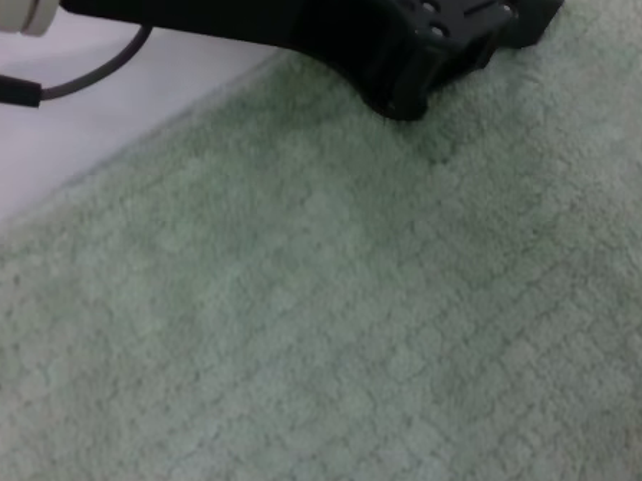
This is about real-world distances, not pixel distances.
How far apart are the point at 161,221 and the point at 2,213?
1.95 inches

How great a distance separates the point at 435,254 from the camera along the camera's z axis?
234mm

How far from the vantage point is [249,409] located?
22.3cm

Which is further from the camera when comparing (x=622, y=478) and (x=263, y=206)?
(x=263, y=206)

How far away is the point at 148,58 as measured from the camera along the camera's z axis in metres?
0.282

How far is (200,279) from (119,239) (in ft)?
0.090

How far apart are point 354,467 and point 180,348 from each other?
0.057 meters

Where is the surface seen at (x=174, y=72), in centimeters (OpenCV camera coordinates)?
(-4.6, -5.3, 27.8)

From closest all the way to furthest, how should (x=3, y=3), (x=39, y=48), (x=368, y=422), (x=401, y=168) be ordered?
(x=3, y=3) → (x=368, y=422) → (x=401, y=168) → (x=39, y=48)

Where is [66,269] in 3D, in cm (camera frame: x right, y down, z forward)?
(-7.1, 0.8, 24.7)

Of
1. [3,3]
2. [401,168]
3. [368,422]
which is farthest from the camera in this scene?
[401,168]

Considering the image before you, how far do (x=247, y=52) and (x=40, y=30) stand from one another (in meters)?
0.084

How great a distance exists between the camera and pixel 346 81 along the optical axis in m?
0.263

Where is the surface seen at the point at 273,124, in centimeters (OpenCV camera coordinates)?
(-1.4, -3.5, 25.9)

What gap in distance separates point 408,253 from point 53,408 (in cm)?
10.1

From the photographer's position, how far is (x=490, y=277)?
0.229 m

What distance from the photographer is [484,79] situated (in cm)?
25.6

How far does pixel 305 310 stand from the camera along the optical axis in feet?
0.763

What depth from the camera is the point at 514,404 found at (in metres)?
0.214

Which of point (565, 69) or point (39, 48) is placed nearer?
point (565, 69)

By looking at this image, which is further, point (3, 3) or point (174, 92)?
point (174, 92)

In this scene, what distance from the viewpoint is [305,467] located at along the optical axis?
215mm

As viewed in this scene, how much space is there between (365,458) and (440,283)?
50mm
